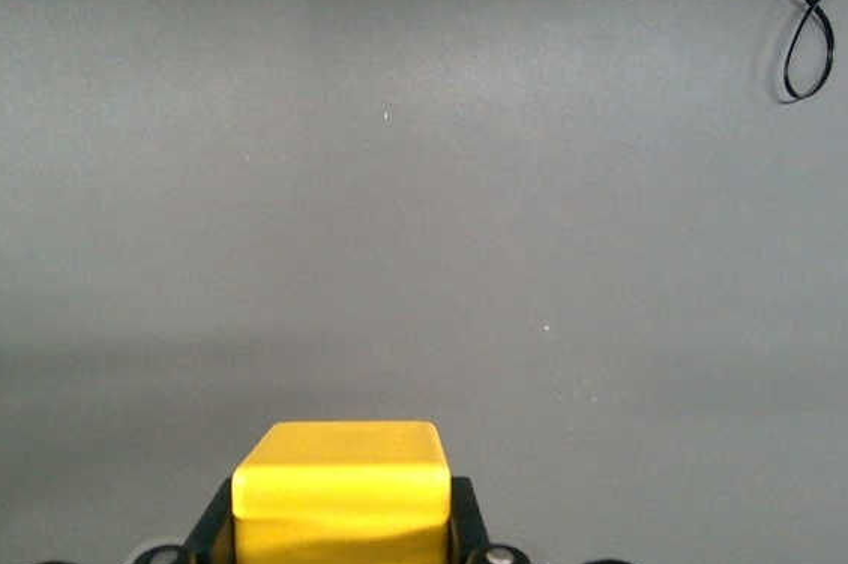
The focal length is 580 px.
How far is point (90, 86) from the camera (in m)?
0.483
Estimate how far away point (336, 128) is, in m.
0.490
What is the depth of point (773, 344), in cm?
53.2
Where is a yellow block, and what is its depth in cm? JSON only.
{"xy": [341, 503], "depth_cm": 13.2}
